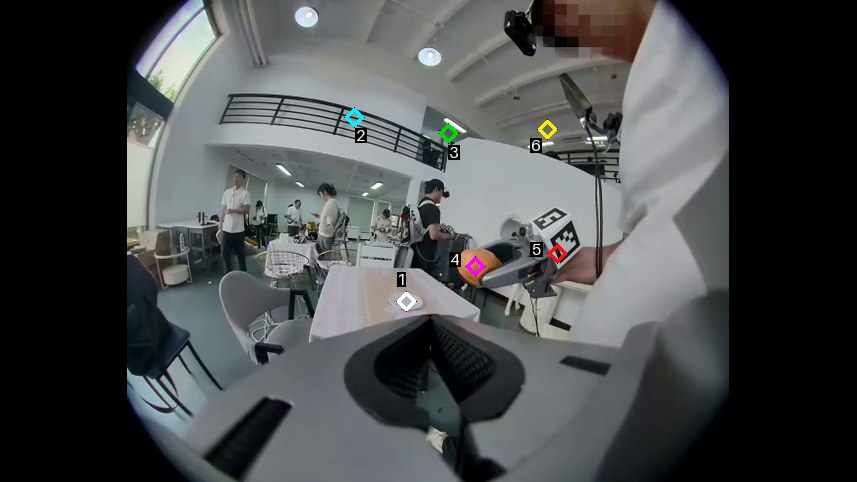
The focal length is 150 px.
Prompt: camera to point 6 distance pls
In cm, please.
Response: 428 cm

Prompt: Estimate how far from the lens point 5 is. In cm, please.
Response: 18 cm

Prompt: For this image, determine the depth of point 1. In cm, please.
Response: 65 cm

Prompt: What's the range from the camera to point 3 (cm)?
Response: 515 cm

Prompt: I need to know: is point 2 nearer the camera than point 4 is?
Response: no

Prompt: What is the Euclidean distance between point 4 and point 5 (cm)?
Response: 13 cm

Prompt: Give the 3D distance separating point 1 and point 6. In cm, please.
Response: 796 cm

